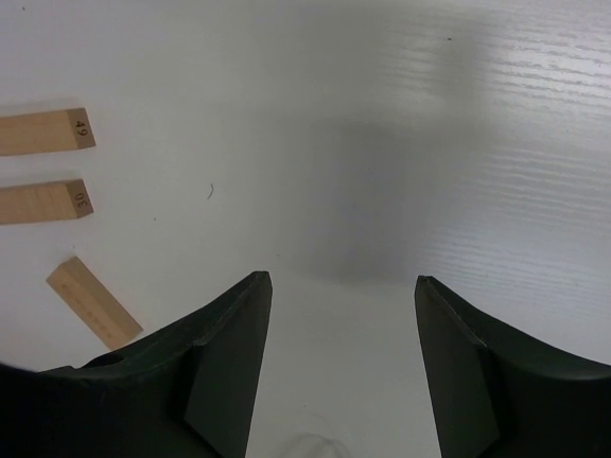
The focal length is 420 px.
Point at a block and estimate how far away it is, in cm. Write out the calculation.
Pixel: (74, 283)
Edges: (80, 317), (107, 292)
Apparent size = √((107 − 80)² + (317 − 292)²) = 37 px
Real size ≈ 2.7 cm
Depth = focal length × real size / apparent size = 420 × 2.7 / 37 = 30.6 cm
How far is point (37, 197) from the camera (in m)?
0.279
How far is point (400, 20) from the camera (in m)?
0.202
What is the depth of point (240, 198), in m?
0.257
